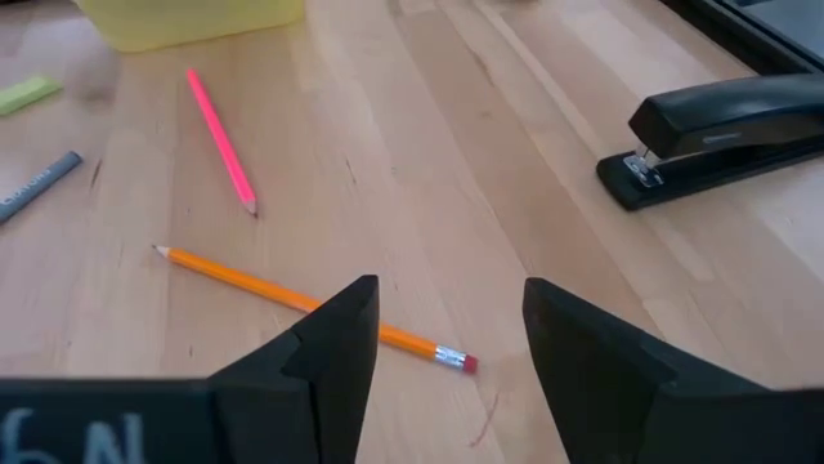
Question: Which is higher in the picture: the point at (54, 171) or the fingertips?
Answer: the point at (54, 171)

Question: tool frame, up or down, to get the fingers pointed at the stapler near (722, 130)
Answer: up

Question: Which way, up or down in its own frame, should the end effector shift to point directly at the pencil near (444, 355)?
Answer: down

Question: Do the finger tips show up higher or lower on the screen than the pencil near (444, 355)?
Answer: higher

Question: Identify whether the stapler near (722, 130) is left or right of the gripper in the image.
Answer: right

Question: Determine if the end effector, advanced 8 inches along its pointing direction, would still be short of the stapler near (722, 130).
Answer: no

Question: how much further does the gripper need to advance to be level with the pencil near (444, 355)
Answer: approx. 0.063 meters

